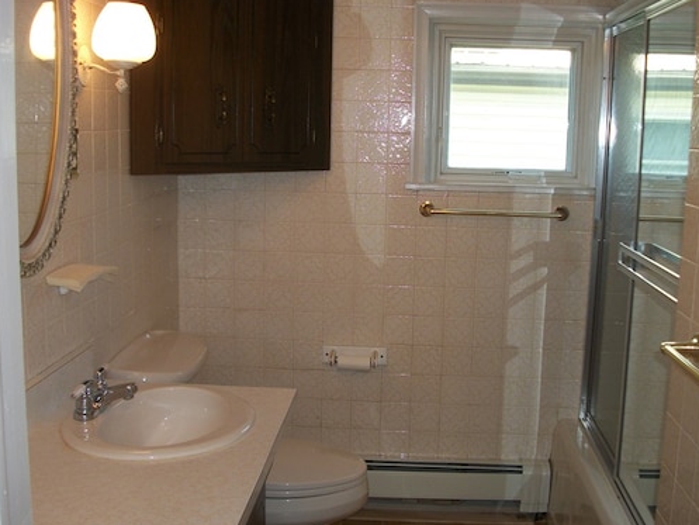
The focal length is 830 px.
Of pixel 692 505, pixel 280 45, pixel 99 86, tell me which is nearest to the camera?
pixel 692 505

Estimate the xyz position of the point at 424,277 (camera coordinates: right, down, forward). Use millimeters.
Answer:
(276, 57, 3057)

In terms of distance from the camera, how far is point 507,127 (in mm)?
3040

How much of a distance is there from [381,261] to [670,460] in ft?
4.64

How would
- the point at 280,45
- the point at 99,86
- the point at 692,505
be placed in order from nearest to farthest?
the point at 692,505, the point at 99,86, the point at 280,45

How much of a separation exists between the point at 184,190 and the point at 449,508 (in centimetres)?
158

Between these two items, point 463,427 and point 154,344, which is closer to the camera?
point 154,344

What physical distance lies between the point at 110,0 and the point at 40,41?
1.76ft

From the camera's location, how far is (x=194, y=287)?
312 centimetres

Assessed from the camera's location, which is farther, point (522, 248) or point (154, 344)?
point (522, 248)

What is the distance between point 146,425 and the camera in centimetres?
197

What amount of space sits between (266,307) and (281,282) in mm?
115

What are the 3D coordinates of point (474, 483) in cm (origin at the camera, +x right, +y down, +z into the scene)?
(48, 85, 316)

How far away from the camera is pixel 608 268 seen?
284 centimetres

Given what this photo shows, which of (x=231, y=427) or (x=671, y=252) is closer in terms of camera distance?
(x=231, y=427)

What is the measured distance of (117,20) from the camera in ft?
6.63

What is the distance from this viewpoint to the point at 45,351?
1891 mm

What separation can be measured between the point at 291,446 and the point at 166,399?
76cm

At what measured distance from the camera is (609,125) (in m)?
2.88

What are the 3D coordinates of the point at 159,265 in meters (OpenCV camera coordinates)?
(-0.65, 0.01, 2.84)

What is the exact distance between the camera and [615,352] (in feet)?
8.99

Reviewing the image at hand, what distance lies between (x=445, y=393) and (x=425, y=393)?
7 centimetres

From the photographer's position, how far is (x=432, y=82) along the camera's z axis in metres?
2.99
